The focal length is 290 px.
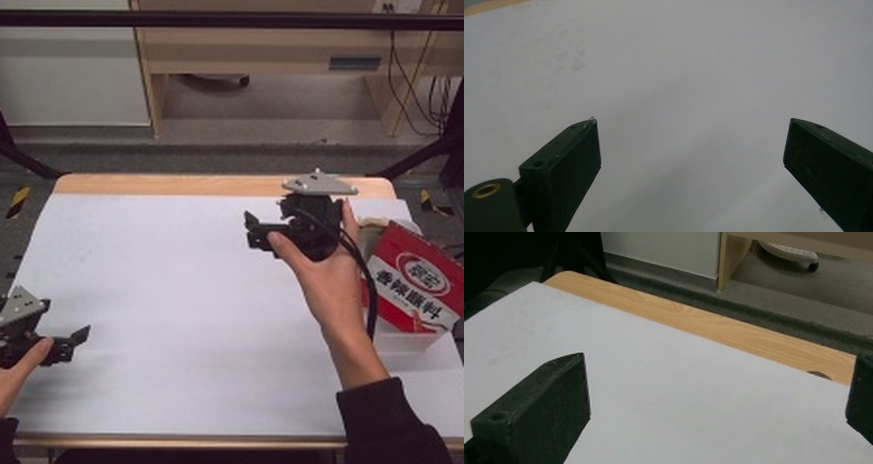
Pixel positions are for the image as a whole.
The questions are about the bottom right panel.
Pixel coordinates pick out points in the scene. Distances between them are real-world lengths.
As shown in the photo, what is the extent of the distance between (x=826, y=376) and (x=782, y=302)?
1.204m

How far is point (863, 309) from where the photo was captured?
1.442 metres

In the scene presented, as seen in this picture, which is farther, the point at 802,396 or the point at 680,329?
the point at 680,329

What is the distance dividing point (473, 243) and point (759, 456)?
5.188 feet

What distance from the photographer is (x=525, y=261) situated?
5.425 ft

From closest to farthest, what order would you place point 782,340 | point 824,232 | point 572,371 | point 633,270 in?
point 572,371
point 782,340
point 824,232
point 633,270

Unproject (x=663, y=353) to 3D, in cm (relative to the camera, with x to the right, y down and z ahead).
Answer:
(-0.7, 0.8, 42.9)

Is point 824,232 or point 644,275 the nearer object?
point 824,232

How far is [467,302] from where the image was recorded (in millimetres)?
1485

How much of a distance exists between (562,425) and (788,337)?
1.477 feet

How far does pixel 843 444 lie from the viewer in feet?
1.022

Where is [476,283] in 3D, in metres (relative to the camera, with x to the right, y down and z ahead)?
(-0.925, -0.313, 1.483)

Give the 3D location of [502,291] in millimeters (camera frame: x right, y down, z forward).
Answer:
(-886, -303, 1631)

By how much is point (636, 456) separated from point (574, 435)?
24.9 cm

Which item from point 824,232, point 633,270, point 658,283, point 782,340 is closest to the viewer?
point 782,340

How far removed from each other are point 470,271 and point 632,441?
1486 millimetres

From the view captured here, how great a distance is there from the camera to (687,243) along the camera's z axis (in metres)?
1.524

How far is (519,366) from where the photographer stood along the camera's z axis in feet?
1.396

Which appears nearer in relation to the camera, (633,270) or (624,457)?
(624,457)

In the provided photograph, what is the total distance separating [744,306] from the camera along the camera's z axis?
1.504 metres

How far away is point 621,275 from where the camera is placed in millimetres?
1776

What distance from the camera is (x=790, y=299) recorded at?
1527mm

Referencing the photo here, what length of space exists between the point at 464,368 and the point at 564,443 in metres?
0.429
